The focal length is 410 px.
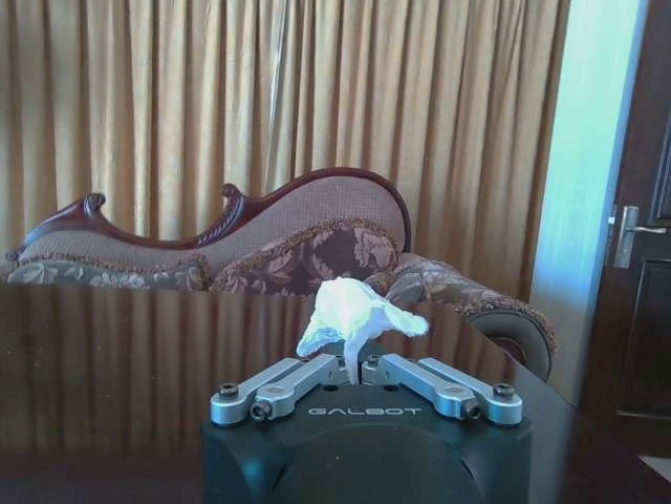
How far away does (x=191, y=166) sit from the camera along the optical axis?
2248 mm

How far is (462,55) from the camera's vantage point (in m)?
2.313

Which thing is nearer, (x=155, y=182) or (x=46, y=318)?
(x=46, y=318)

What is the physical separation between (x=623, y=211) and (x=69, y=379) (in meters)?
1.811

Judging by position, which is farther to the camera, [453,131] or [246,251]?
[453,131]

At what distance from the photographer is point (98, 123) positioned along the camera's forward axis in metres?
2.166

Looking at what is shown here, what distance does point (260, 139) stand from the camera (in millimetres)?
2259

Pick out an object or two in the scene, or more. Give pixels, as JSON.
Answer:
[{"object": "crumpled white paper scrap", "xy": [356, 315]}]

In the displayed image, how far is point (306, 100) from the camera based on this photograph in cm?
226.8

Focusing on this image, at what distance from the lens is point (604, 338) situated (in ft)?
5.286

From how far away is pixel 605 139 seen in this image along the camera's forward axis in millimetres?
1664

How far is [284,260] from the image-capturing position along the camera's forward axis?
5.105 feet

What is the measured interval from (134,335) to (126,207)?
6.696 feet

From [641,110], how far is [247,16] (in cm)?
184.9

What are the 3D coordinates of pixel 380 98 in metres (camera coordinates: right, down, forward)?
(0.278, -0.889, 2.322)

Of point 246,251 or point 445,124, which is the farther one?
point 445,124

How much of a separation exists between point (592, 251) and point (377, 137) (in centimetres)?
124.4

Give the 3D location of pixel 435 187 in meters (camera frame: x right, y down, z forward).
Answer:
(0.617, -0.398, 2.420)
